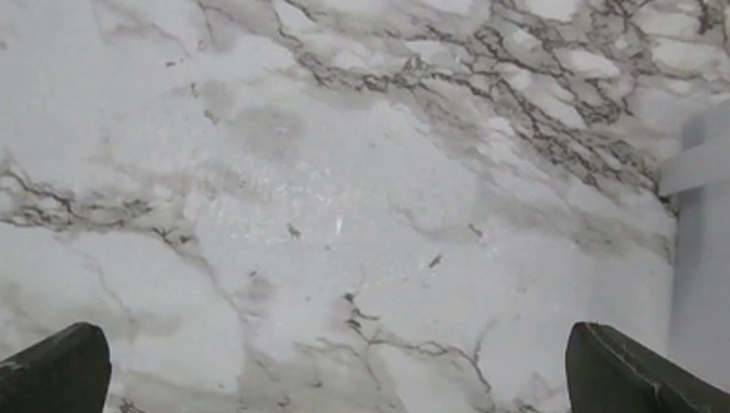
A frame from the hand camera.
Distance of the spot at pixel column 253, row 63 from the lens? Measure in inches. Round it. 12
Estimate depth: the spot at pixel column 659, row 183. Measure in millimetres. 312
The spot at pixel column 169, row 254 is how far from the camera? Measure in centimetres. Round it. 30
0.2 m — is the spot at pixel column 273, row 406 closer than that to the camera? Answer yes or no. no
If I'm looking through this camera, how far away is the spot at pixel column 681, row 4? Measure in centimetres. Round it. 32
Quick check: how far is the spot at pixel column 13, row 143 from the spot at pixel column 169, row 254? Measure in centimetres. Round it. 7
